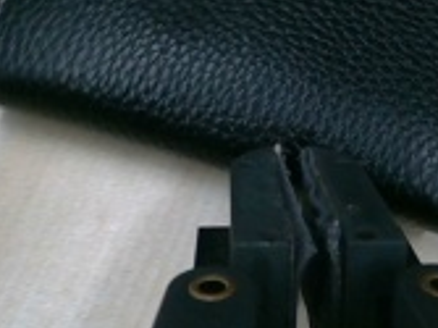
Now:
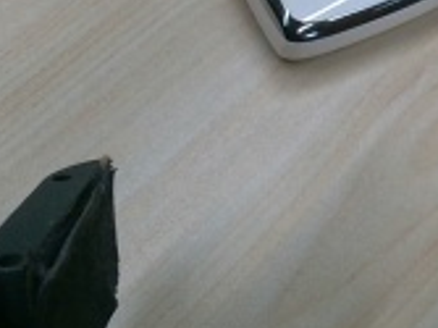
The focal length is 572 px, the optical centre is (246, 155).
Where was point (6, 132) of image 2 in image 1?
out of view
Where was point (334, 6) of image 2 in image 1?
out of view
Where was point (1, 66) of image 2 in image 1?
out of view
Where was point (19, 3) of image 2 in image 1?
out of view
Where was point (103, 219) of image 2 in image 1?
on the gripper
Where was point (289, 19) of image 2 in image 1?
out of view
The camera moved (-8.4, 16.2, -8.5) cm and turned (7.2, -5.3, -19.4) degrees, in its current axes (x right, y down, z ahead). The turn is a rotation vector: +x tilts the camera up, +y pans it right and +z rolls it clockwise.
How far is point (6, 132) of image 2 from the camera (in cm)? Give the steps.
In image 1: out of view, so can't triangulate
Depth by eye ≈ 13.6 cm
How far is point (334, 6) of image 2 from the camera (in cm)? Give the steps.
In image 1: out of view, so can't triangulate
Depth by eye ≈ 14.1 cm
